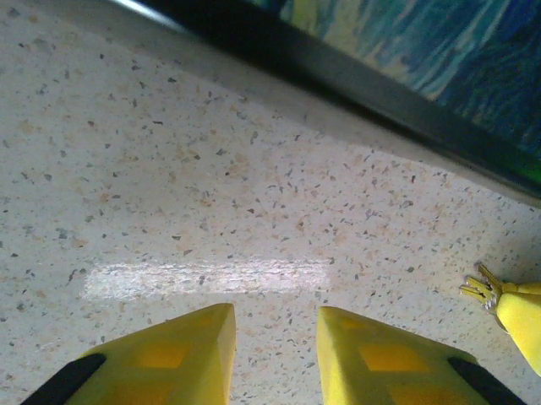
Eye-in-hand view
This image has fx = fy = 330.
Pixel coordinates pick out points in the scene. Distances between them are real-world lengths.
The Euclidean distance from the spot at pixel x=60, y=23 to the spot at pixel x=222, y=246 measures 3.6in.
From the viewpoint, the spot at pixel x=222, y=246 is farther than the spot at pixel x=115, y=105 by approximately 1.0in.
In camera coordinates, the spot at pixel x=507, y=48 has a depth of 1.7in.
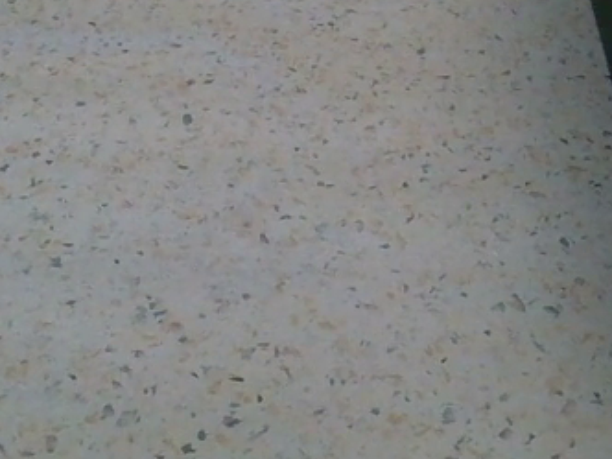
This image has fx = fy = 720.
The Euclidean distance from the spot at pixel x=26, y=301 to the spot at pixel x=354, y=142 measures 4.5in.
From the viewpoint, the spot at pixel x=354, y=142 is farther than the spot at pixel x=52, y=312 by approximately 2.0in.
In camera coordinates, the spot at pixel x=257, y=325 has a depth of 7.6in.
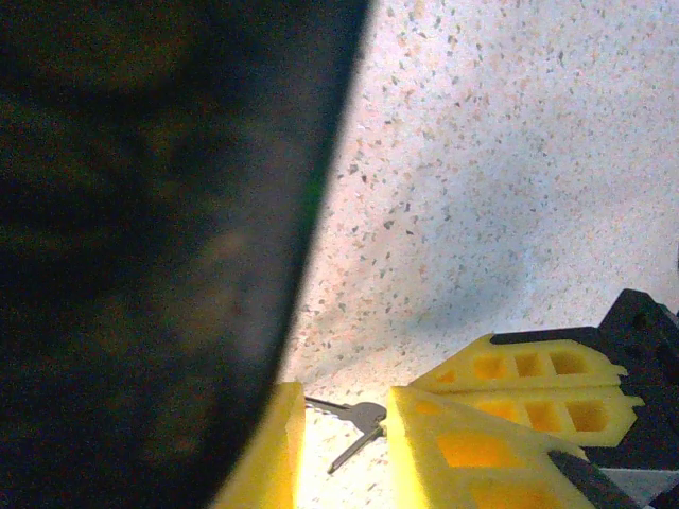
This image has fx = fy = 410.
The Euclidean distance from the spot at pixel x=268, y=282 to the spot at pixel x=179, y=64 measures 2.4in.
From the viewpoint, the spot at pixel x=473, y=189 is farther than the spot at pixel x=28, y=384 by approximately 3.1in.
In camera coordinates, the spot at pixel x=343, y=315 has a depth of 5.7in.
